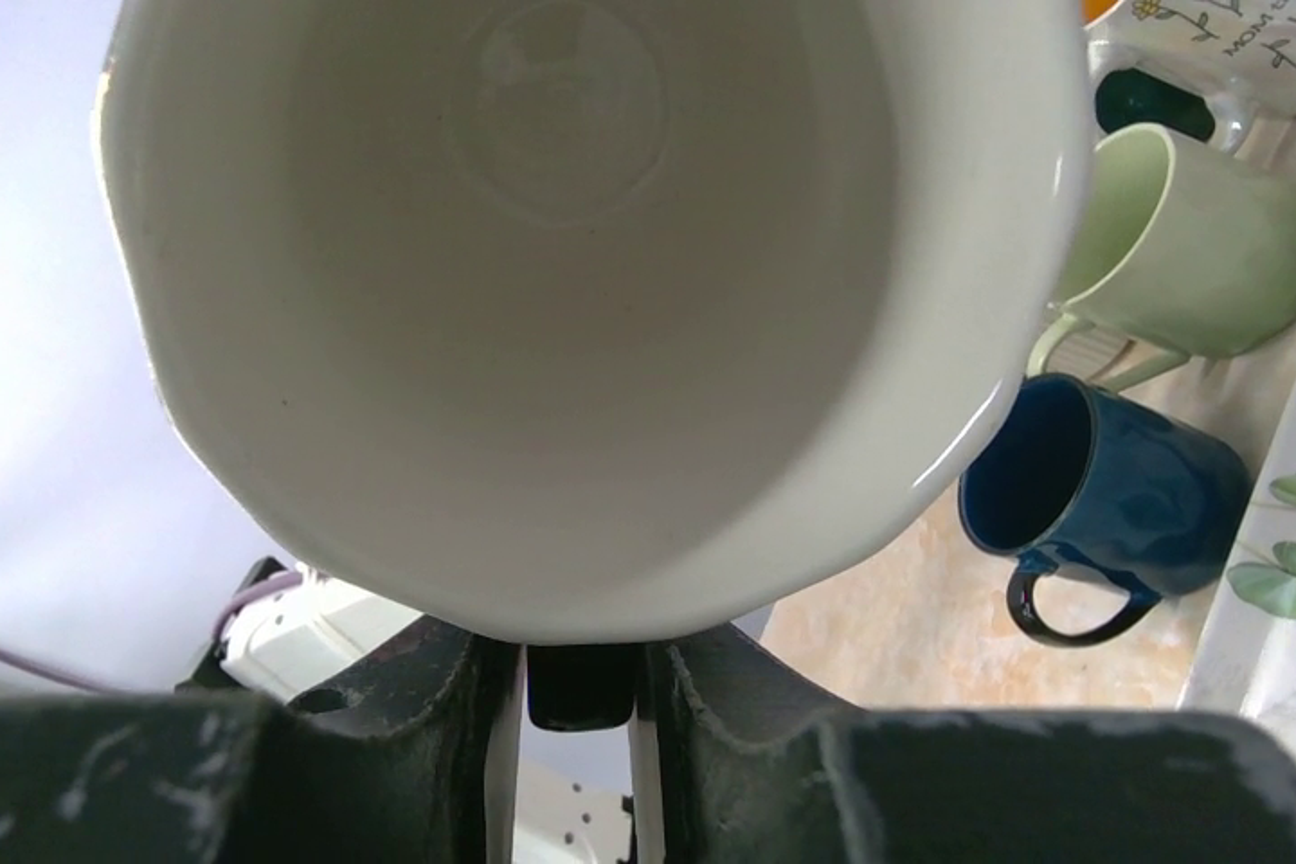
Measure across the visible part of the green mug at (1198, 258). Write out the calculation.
Real size: about 10.2 cm
Edges: (1162, 373), (1230, 157)
Size in the image = sqrt((1230 - 1162)^2 + (373 - 157)^2) = 226 px
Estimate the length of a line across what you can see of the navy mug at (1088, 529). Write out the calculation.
Real size: about 11.0 cm
Edges: (1040, 641), (1142, 407)
Size in the image = sqrt((1142 - 1040)^2 + (641 - 407)^2) = 255 px
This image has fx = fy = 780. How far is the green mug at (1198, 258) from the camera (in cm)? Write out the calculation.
Depth = focal length * real size / size in the image = 780 * 10.2 / 226 = 35.2 cm
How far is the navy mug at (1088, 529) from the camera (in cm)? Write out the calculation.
Depth = focal length * real size / size in the image = 780 * 11.0 / 255 = 33.6 cm
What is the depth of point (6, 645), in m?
0.826
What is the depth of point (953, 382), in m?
0.083
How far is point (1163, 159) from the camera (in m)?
0.349
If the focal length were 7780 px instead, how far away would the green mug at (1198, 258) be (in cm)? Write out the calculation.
Depth = focal length * real size / size in the image = 7780 * 10.2 / 226 = 351.1 cm
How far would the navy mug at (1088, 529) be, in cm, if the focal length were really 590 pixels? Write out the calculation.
Depth = focal length * real size / size in the image = 590 * 11.0 / 255 = 25.5 cm
